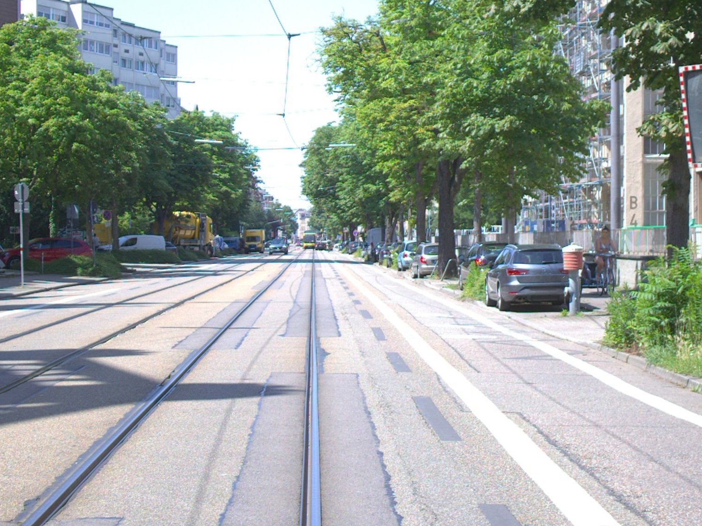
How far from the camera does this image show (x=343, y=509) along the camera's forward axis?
8.87 meters

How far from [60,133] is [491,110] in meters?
30.4

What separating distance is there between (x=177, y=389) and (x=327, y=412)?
257 centimetres

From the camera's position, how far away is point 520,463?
10962mm

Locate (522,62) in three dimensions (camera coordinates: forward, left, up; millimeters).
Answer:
(39528, -4253, 4933)

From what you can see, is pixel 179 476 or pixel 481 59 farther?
pixel 481 59

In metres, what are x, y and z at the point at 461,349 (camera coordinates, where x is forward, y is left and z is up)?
(21.35, -1.48, -1.15)

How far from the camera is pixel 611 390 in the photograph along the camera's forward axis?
655 inches

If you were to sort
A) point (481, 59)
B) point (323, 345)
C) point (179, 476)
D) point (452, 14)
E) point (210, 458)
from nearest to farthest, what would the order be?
point (179, 476) → point (210, 458) → point (323, 345) → point (481, 59) → point (452, 14)

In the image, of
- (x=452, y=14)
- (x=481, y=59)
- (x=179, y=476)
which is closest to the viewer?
(x=179, y=476)

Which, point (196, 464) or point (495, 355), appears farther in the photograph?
point (495, 355)

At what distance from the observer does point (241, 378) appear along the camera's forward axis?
1698 centimetres

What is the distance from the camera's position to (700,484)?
33.0 ft

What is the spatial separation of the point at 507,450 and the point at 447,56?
125ft

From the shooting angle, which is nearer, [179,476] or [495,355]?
[179,476]

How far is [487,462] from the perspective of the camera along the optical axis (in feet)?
35.8

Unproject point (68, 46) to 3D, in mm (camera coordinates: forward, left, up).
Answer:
(67777, 12042, 9161)

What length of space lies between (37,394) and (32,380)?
185 cm

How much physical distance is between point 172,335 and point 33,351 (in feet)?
11.6

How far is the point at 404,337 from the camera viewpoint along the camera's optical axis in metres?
23.5

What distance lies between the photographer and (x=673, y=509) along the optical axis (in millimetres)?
9188

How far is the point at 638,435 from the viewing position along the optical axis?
12.5 metres

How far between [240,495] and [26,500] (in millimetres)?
1232
